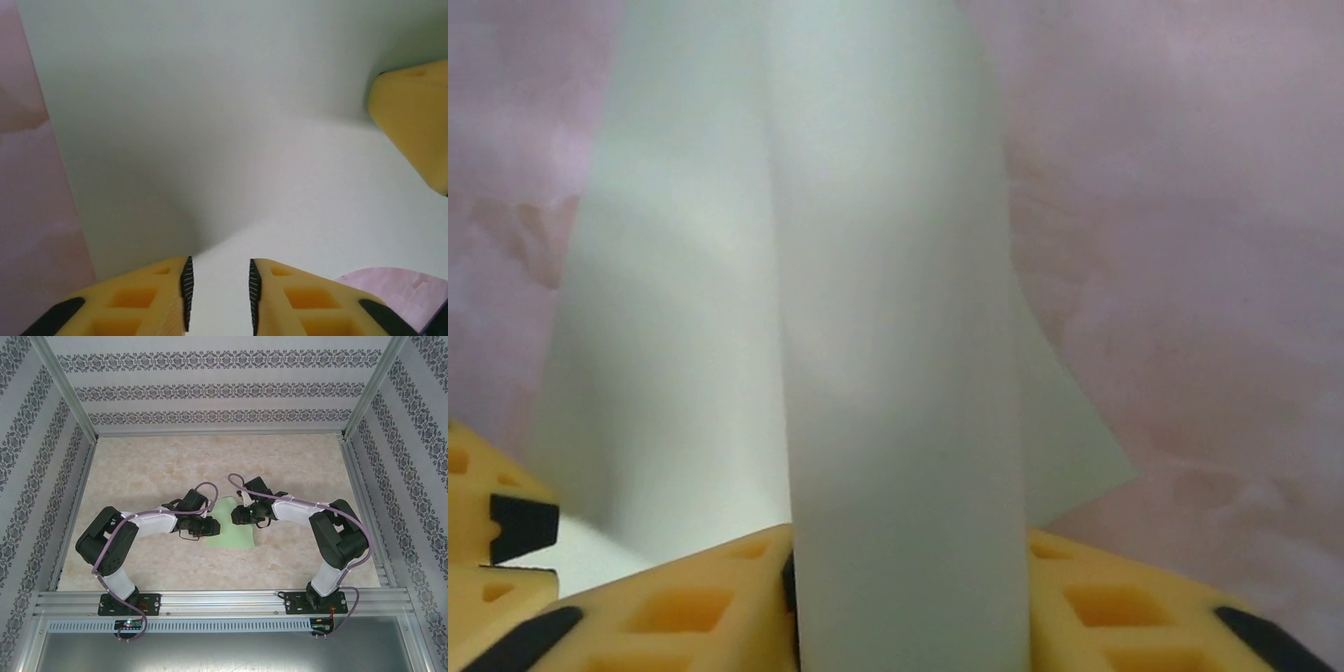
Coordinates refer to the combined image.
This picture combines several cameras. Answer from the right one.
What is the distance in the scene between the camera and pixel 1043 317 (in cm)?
9.7

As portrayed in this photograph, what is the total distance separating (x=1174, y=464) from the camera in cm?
9.1

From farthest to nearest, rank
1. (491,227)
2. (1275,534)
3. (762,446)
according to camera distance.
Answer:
(491,227) > (762,446) > (1275,534)

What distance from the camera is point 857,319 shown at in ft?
0.21

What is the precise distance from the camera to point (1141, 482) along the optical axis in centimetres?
9.3

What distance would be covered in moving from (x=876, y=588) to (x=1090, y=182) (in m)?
0.07

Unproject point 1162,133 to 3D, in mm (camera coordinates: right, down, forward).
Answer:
(43, -33, 88)

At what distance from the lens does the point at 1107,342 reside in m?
0.09

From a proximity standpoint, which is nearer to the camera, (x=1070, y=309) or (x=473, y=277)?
(x=1070, y=309)

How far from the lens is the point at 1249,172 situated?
8.4 cm

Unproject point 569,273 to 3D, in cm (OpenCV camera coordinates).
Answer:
(-8.6, -1.8, 14.3)

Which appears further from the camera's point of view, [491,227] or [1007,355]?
[491,227]

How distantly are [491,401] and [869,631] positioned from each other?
0.491 ft

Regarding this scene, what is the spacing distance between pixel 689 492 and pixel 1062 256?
0.332 ft

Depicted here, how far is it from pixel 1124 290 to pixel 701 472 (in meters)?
0.10

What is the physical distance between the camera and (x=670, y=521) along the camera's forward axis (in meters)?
0.14

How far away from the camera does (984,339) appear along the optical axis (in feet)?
0.22
